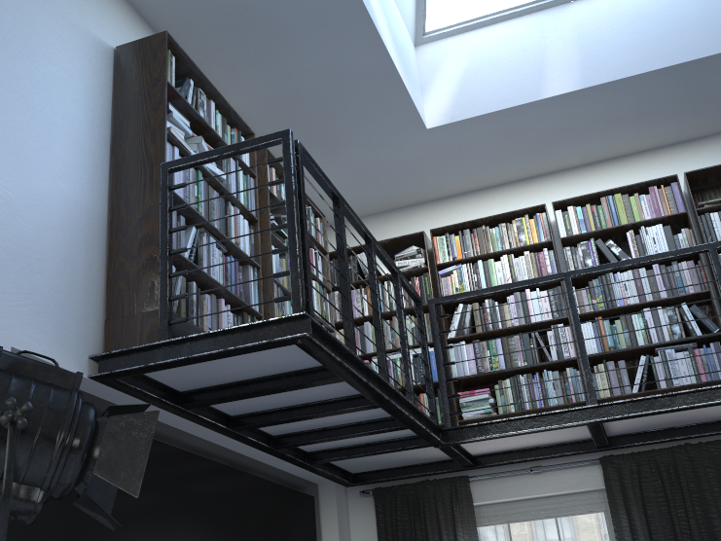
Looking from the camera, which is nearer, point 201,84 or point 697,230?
point 201,84

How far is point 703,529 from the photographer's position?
5.36m

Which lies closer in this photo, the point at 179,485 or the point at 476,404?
the point at 179,485

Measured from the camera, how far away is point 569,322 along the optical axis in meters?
5.86

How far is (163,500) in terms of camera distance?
13.2 feet

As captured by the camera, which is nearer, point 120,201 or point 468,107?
point 120,201

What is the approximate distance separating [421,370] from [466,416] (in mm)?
458

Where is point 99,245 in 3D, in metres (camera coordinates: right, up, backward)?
(-1.14, 0.11, -3.72)

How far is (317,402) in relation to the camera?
171 inches

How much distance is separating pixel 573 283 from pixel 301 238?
124 inches

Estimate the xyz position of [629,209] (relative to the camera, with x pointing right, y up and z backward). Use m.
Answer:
(1.86, 0.42, -6.04)

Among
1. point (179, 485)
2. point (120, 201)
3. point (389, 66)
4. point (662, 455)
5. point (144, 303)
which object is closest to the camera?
point (144, 303)

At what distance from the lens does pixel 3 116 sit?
3237 millimetres

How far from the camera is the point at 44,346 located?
126 inches

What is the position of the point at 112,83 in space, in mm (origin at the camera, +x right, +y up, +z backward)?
(-1204, 909, -4111)

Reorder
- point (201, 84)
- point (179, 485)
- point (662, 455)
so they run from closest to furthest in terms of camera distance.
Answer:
point (179, 485), point (201, 84), point (662, 455)

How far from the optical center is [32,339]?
3.15m

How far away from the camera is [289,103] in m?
5.43

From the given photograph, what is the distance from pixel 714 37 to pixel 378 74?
2.12 m

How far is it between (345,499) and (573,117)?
3096mm

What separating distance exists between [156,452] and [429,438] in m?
1.64

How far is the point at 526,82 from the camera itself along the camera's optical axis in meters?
5.75

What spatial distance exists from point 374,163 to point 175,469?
2852mm
